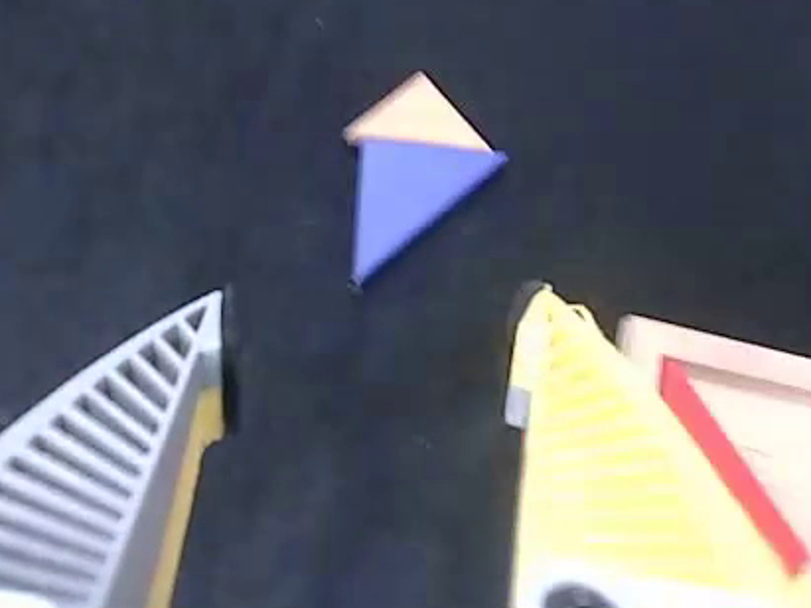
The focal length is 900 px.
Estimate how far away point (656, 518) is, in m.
0.086
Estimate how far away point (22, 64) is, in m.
0.309
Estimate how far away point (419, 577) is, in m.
0.263
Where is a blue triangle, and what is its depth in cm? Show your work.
Pixel: (411, 196)
Endpoints: (365, 140), (432, 222)
Size in pixels = √((432 − 365)² + (222 − 140)²) = 106 px
Actual size ≈ 3.5 cm
Depth = focal length × actual size ÷ size in pixels = 900 × 3.5 ÷ 106 = 29.7 cm
